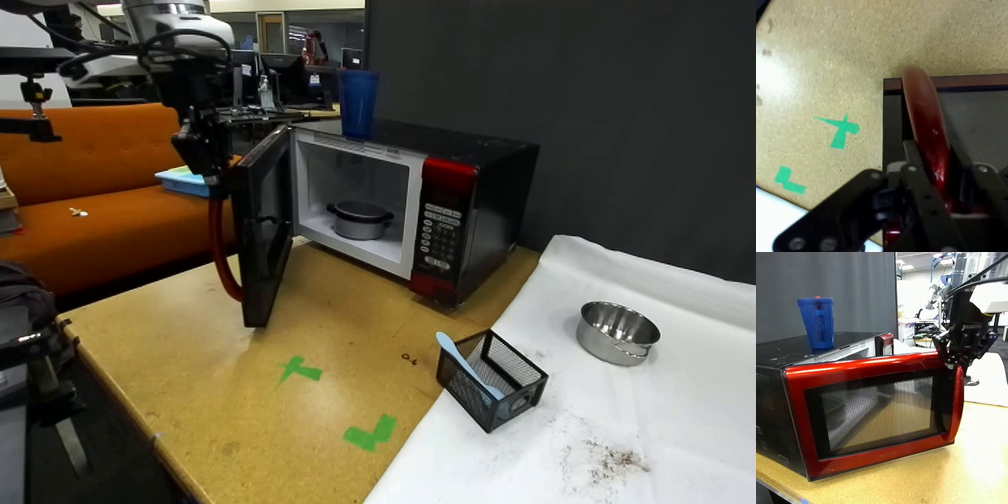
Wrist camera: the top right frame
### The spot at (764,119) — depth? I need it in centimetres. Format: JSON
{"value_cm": 42.5}

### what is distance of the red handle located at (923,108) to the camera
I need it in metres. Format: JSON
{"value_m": 0.167}

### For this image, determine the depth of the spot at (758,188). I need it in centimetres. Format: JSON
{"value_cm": 49.5}

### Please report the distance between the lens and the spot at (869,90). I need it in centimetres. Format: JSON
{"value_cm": 39.9}

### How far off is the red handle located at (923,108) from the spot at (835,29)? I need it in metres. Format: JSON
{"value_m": 0.243}

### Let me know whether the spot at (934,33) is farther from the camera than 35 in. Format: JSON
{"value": false}

